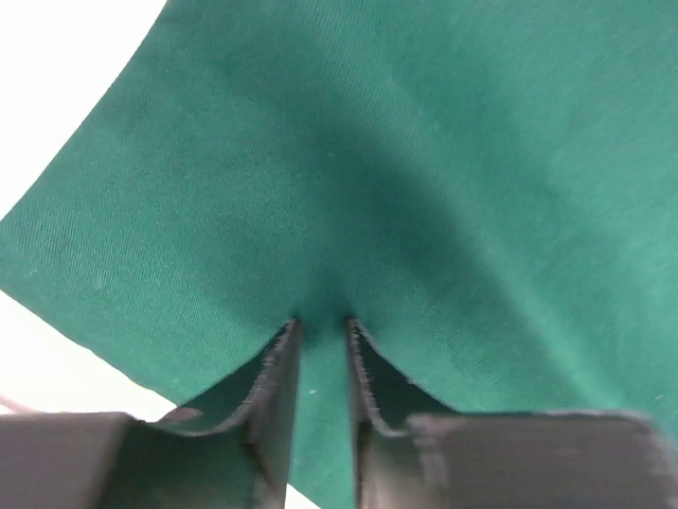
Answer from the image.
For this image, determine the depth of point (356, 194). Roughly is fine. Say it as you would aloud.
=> Thirteen centimetres.
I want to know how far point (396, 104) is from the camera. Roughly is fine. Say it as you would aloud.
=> Eleven centimetres.
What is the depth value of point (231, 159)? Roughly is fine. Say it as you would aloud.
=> Twelve centimetres.
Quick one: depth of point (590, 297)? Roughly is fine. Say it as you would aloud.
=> Fifteen centimetres.
